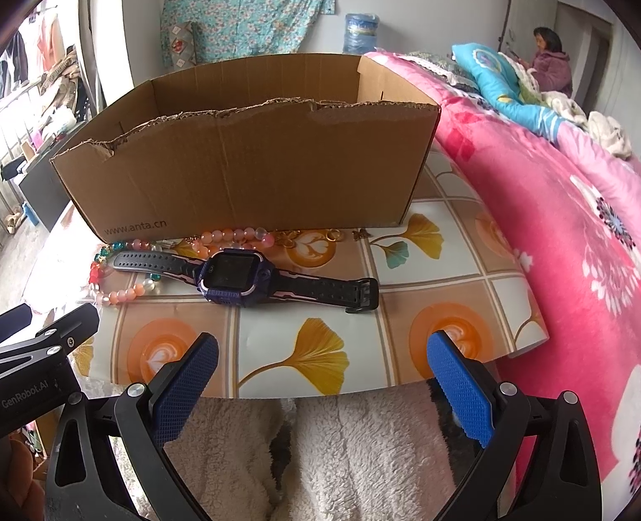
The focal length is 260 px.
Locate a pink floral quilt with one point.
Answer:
(567,207)

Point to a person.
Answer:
[550,60]

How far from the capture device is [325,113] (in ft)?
0.45

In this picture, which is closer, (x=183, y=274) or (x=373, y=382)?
(x=373, y=382)

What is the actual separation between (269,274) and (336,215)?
0.07 meters

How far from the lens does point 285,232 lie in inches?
8.29

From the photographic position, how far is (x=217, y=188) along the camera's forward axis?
174mm

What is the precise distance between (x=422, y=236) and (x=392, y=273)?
0.05 meters

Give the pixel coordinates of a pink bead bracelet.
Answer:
[237,237]

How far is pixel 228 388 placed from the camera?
13.4 cm

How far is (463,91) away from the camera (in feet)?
1.73

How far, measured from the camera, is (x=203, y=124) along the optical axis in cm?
13.4

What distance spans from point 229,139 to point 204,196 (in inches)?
2.10

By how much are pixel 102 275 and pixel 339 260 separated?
215 mm

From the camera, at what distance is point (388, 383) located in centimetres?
13.8

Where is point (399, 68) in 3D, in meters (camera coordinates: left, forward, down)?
(-0.236, 0.588, -0.581)

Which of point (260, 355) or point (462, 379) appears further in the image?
point (260, 355)

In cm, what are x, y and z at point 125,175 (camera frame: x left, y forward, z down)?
(15.2, 14.9, -6.7)

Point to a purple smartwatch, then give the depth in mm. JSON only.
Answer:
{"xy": [237, 278], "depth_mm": 173}

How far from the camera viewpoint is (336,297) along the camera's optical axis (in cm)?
17.1

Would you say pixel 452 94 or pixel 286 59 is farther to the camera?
pixel 452 94
